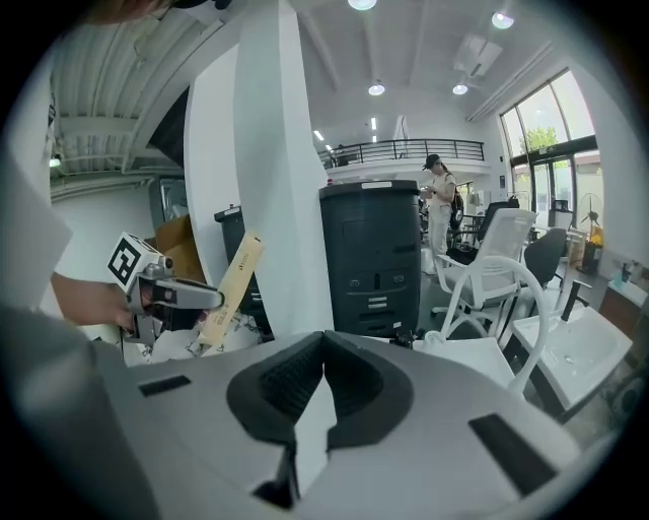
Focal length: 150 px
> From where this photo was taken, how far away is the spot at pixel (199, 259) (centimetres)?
The z-distance from the camera to the spot at pixel (199, 259) is 112.0 cm.
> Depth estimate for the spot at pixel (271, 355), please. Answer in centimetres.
The depth of the spot at pixel (271, 355) is 6.9 cm.
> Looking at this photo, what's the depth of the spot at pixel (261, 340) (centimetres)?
The estimated depth of the spot at pixel (261, 340) from the camera is 67.4 cm.
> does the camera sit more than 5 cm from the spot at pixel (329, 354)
Yes.
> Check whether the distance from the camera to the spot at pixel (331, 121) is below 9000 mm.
Yes.
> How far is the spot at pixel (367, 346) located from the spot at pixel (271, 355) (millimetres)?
The Euclidean distance from the spot at pixel (367, 346) to the spot at pixel (271, 355) measures 54 mm.
